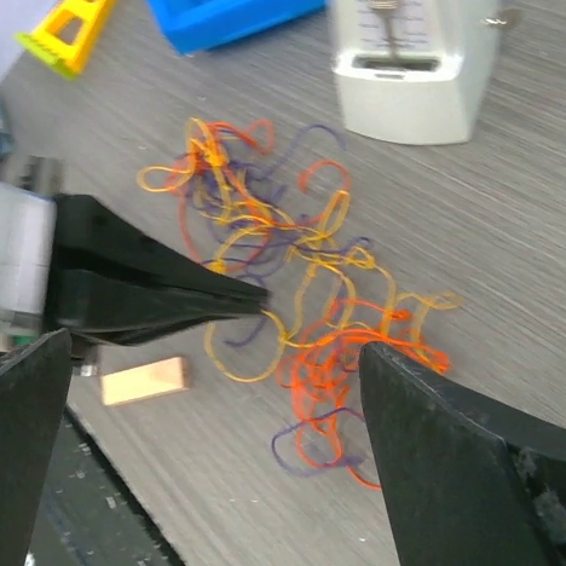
Pushed sideways the short way to the frame's border, which border does the white metronome at x=414, y=41 hit, left or right?
Answer:
right
To guard the small wooden block at x=143, y=382 against a sideways collision with the white metronome at x=414, y=41, on which side of the small wooden block at x=143, y=382 should a bumper go, right or left?
Answer:
right
Would a small pan to the left move the small wooden block at x=143, y=382 closer to the edge of the picture?
Answer:
no
